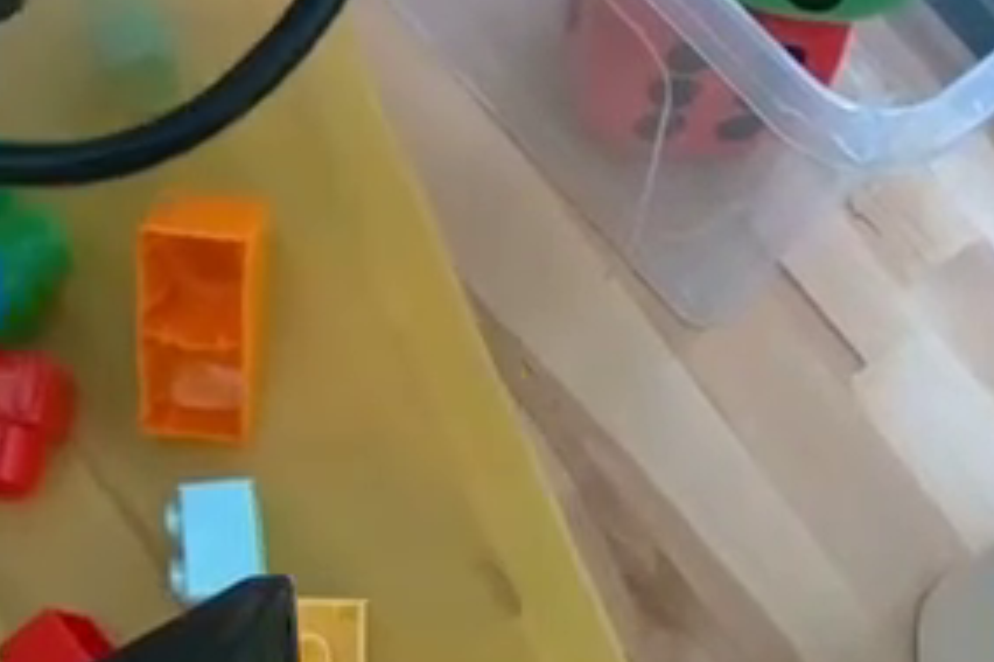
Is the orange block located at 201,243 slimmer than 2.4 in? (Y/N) Y
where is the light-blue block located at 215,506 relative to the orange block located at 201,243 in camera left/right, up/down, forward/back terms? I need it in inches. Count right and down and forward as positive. (+0.2, +2.9, -0.3)
